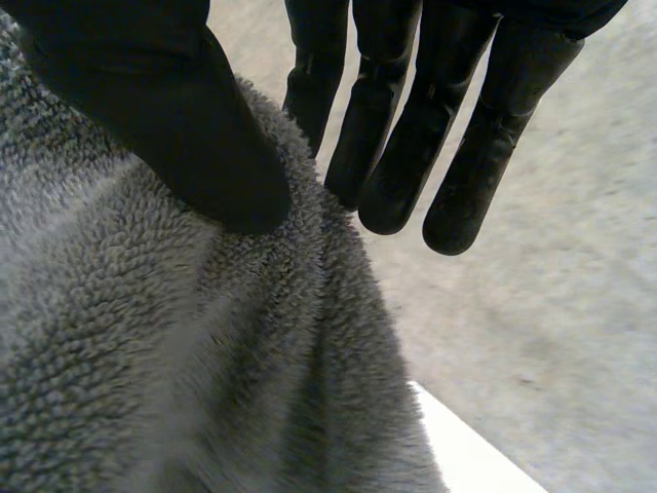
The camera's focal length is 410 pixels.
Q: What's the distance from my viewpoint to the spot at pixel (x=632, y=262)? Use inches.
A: Close to 19.2 inches.
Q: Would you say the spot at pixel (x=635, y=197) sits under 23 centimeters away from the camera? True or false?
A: false
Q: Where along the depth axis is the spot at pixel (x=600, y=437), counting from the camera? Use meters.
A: It's about 0.523 meters away.
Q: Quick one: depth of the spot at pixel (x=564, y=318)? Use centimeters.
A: Roughly 52.8 centimeters.
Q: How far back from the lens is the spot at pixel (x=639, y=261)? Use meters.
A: The camera is 0.486 meters from the spot at pixel (x=639, y=261).
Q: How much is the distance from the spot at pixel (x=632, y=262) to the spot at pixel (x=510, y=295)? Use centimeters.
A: About 14.5 centimeters.
